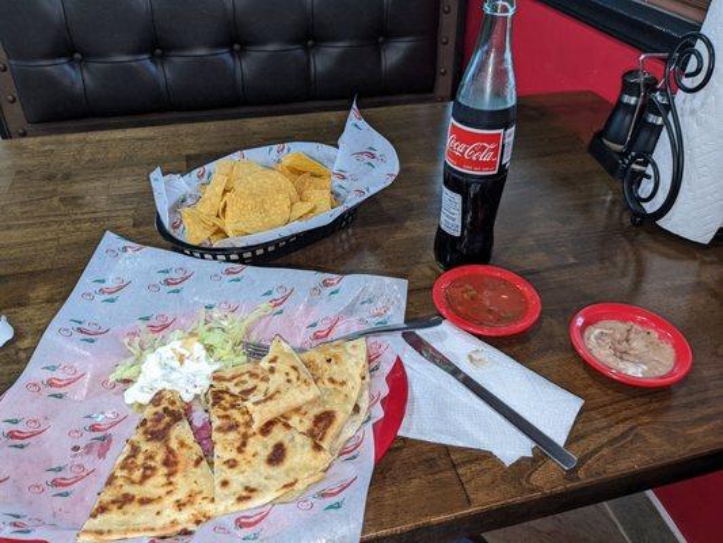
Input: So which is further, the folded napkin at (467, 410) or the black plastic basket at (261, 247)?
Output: The black plastic basket.
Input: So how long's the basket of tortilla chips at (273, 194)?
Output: About 23.4 cm.
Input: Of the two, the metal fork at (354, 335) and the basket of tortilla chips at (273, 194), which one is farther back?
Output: The basket of tortilla chips.
